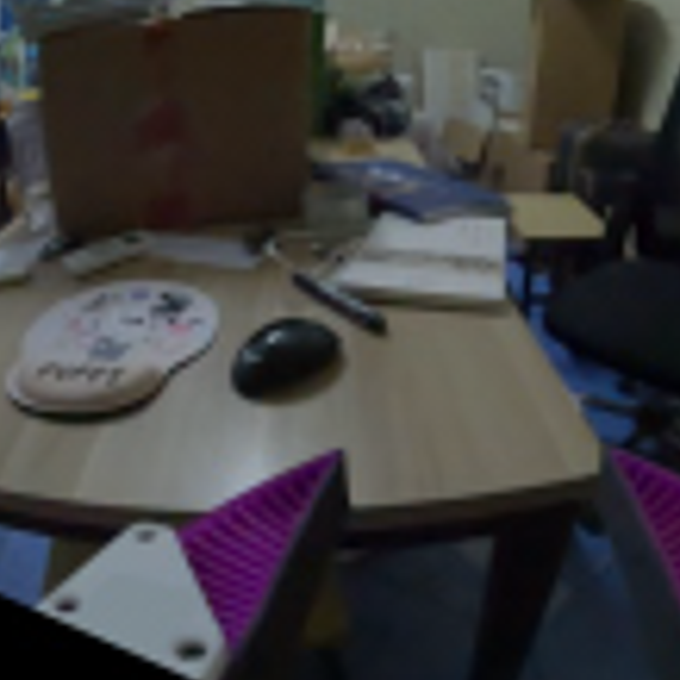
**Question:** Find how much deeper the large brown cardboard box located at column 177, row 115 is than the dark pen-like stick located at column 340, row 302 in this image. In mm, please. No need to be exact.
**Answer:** Around 146mm

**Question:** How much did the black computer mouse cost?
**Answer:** I can't tell what the mouse cost from a photo.

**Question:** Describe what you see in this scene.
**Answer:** A light wooden desk holds a black computer mouse, a pale mouse pad with a wrist rest, a dark pen-like object and an open book or notebook, with a big brown cardboard box at the back. A black chair stands to the right, and there is more clutter in the background. Gripper fingers with purple ridged inner faces show at the bottom of the view.

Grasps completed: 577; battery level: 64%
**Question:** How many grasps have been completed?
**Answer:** 577 grasps have been completed.

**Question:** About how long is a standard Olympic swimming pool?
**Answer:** A standard Olympic swimming pool is 50 metres long.

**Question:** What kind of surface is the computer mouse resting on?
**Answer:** It is resting on a light wood-coloured desktop.

